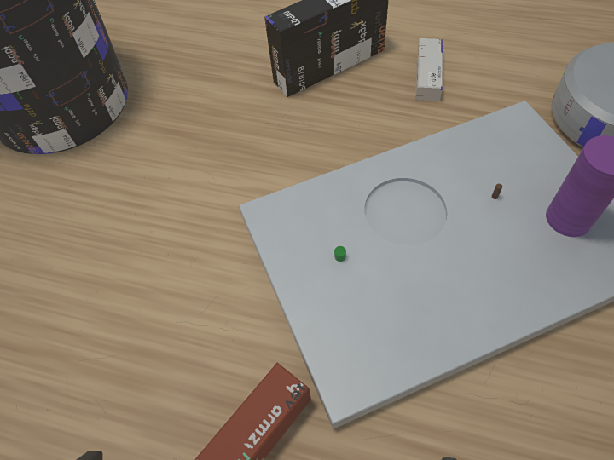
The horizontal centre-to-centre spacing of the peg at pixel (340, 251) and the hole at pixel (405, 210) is 0.052 meters.
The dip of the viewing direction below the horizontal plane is 57 degrees.
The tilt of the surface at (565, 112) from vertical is 0 degrees.
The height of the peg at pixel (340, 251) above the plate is 0.007 meters.
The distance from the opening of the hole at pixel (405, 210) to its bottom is 0.004 meters.
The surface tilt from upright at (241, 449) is 90 degrees.
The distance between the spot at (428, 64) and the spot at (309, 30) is 0.095 meters.
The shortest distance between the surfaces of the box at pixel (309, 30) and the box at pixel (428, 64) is 0.026 meters.
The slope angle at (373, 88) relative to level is 0 degrees.
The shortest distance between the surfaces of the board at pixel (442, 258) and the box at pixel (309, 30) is 0.089 meters.
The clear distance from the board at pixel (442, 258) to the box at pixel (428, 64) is 0.035 meters.
